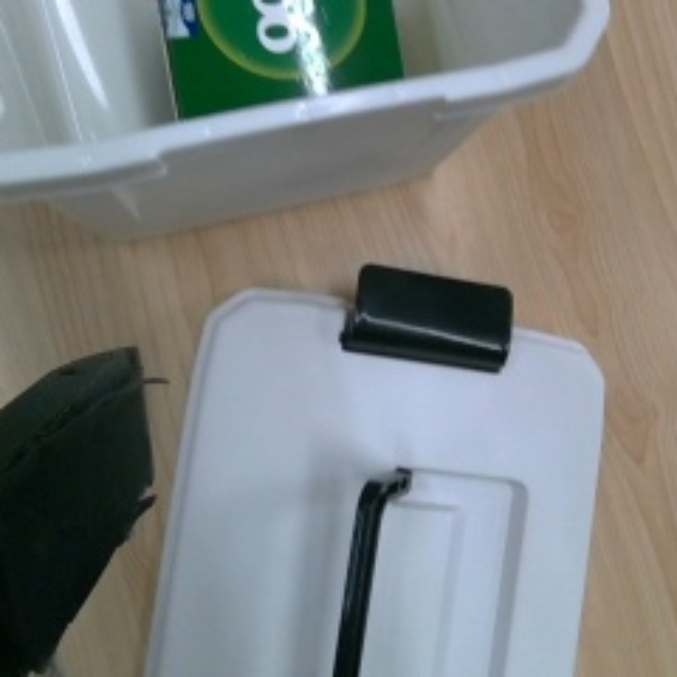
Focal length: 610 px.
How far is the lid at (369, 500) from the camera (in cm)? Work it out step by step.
True size ~ 17.6 cm
Endpoints: (176, 478), (590, 527)
Size in the image = sqrt((590 - 176)**2 + (527 - 478)**2) = 417 px
Depth = focal length * true size / size in the image = 610 * 17.6 / 417 = 25.7 cm
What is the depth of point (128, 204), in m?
0.189
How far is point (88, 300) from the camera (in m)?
0.258
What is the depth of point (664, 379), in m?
0.306
